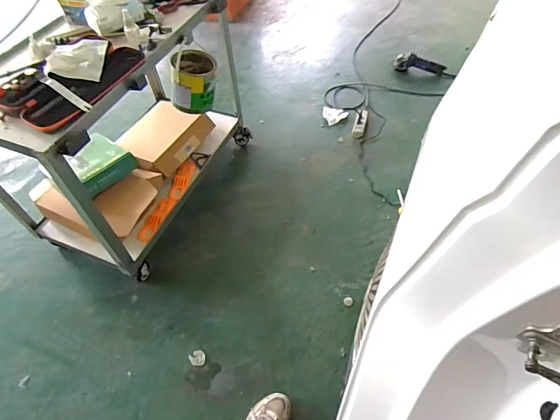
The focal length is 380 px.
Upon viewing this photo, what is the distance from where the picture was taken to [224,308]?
137.2cm

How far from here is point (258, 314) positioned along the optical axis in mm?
1354

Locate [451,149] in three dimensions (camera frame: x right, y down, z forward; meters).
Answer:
(0.313, -0.111, 0.705)

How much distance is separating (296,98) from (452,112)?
136.6cm

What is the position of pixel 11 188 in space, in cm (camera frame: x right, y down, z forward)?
(-136.0, -10.7, 183.9)

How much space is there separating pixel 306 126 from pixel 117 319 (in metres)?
1.255

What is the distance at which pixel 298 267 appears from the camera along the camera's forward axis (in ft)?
4.817

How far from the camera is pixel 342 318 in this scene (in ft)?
4.312

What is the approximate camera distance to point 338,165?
179.0 cm

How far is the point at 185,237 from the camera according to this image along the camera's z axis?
61.03 inches

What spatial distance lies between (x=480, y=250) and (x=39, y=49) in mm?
1299

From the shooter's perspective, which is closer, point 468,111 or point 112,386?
point 468,111

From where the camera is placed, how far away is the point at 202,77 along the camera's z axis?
1283mm

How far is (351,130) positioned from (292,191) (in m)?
0.469

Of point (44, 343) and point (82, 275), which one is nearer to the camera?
point (44, 343)

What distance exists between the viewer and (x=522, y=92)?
689mm

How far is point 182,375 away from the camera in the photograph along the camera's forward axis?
4.022 ft

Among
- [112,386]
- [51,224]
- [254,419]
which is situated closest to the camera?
[254,419]

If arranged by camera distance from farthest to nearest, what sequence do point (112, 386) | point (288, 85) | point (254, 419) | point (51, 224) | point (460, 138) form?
point (288, 85) > point (51, 224) > point (112, 386) > point (254, 419) > point (460, 138)

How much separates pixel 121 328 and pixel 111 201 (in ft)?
1.538

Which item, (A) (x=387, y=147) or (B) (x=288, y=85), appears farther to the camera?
(B) (x=288, y=85)

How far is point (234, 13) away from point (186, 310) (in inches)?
83.09

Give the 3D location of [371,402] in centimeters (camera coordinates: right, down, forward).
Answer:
(13.4, 28.2, 55.8)
